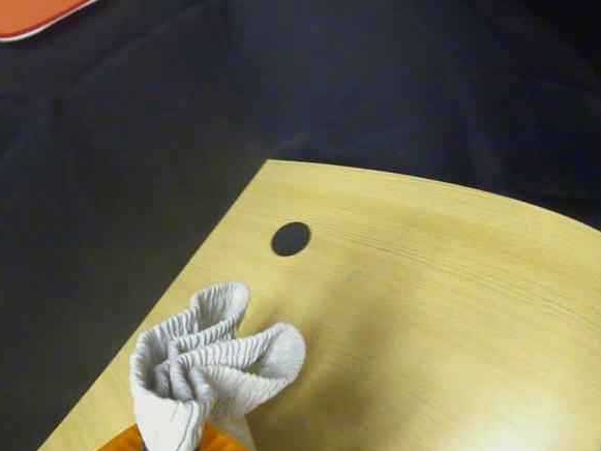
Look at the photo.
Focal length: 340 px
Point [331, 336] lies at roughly 26.1 cm from the camera.
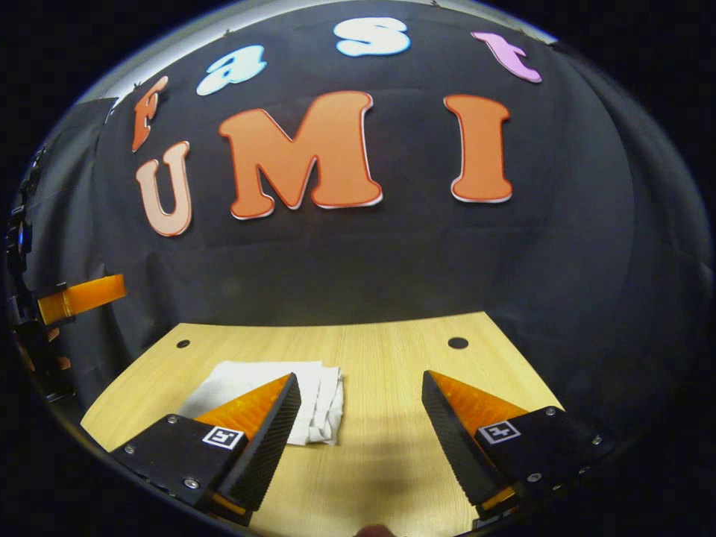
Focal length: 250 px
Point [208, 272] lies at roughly 58.5 cm from the camera.
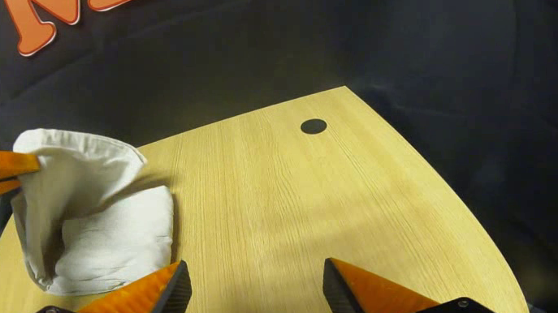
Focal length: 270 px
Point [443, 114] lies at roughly 51.6 cm from the camera.
